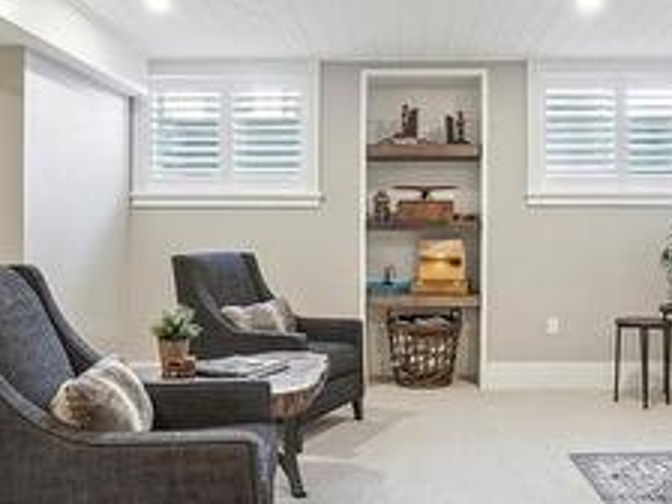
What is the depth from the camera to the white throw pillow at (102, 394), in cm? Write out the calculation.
Edges: (50, 404), (153, 404)
Physical span across the view ≈ 27.2 cm
Apparent span = 153 - 50 = 103 px
Focal length ≈ 790 px
Distance from the camera = focal length * physical span / apparent span = 790 * 27.2 / 103 = 208.6 cm
